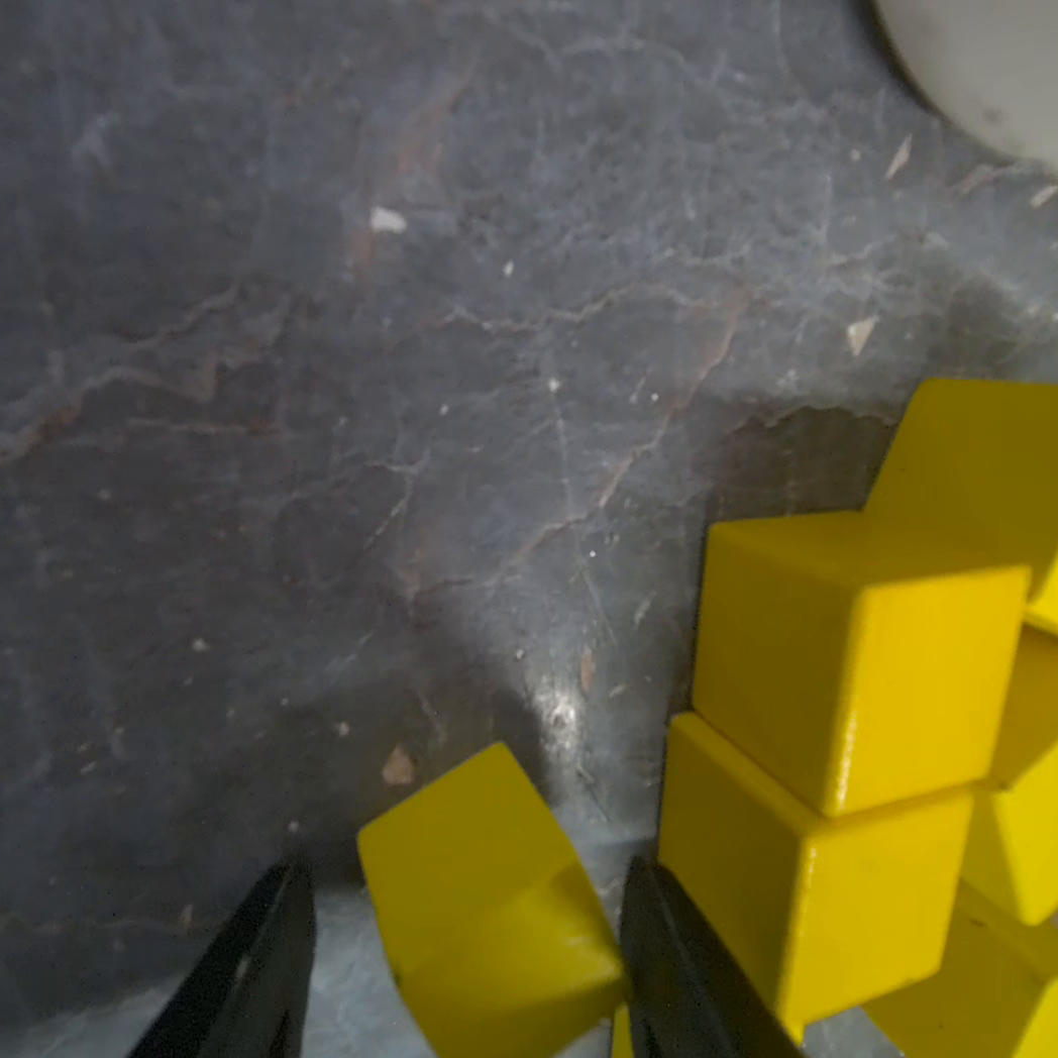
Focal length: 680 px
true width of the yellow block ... 24 mm
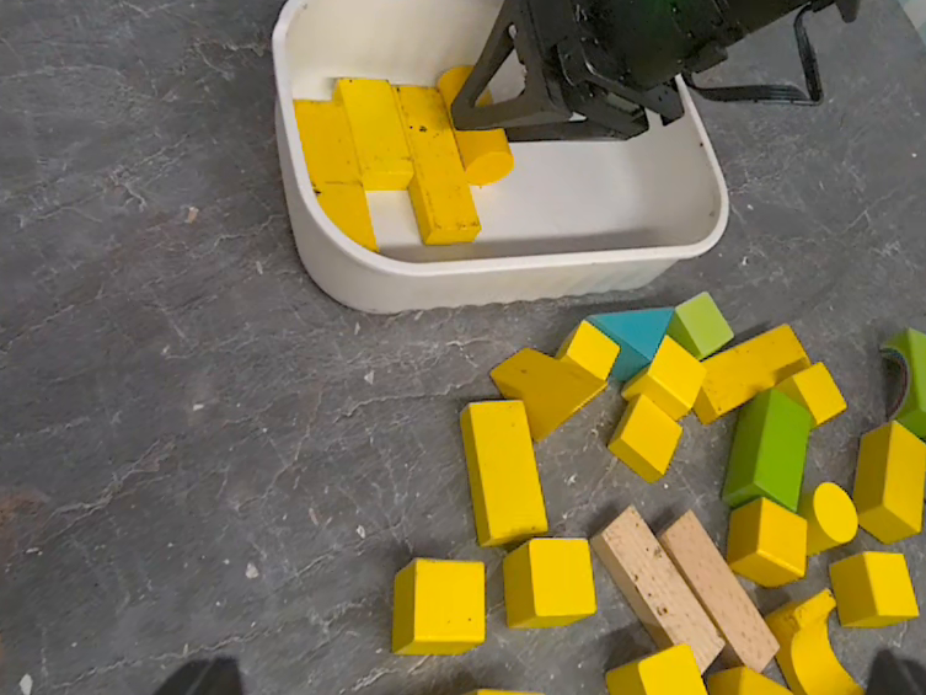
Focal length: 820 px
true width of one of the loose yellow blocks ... 37 mm
